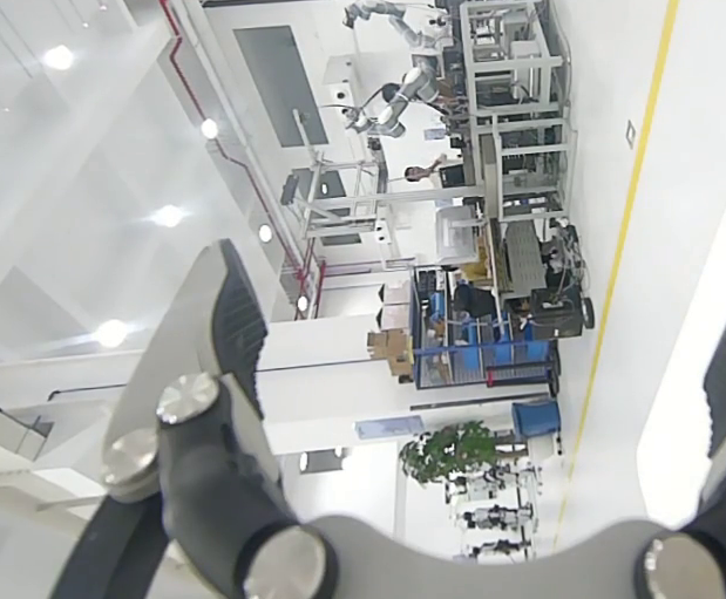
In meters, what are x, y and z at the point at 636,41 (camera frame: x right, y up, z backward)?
(1.304, 1.241, -2.132)

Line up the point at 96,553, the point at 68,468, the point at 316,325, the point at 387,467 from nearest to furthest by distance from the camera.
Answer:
the point at 96,553
the point at 68,468
the point at 316,325
the point at 387,467

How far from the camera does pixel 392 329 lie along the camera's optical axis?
18.993ft

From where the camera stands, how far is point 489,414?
5.942 meters

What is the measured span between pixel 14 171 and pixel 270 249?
10.696ft

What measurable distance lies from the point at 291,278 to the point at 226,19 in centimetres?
341.7

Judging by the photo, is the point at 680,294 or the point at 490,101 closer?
the point at 680,294

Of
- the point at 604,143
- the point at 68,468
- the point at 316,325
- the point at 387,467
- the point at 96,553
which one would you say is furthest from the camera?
the point at 387,467

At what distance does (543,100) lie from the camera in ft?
12.367

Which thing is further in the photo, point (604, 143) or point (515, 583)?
point (604, 143)

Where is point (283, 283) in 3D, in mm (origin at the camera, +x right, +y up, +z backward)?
(-1000, 297, -7728)

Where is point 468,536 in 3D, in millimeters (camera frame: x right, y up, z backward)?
(1430, -2950, -7118)

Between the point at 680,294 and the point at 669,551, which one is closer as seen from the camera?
the point at 669,551

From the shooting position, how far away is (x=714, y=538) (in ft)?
0.193

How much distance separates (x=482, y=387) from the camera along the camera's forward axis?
5.767 meters

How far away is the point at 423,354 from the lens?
555.7cm

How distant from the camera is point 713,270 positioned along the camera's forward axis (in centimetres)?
44.2

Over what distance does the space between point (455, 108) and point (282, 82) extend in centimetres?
352.4

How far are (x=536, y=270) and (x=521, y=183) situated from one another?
789 mm

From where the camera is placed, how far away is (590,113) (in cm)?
319.2

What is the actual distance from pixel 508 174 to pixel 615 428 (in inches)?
88.85

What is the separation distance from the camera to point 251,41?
6567 mm

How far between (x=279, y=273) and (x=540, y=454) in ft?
13.636
